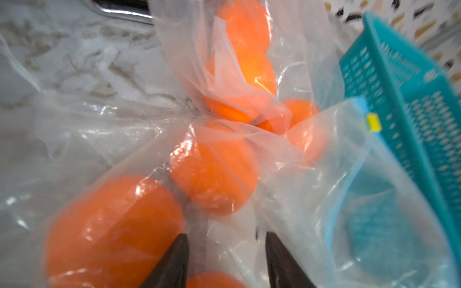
- The teal basket located at column 389, row 73: offset from the fingertips, in the hand frame? Round it. Write numbers in words.
- Eighteen centimetres to the right, eight centimetres up, fourteen centimetres forward
